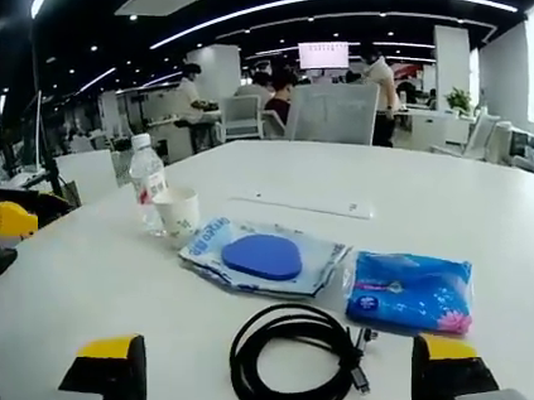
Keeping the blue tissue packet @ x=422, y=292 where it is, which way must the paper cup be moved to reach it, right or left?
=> right
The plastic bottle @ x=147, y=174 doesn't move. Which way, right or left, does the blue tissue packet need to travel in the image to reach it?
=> left
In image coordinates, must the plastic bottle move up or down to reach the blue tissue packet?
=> down
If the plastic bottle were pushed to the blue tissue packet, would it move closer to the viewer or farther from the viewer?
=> closer
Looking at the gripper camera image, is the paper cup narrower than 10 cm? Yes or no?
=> Yes.
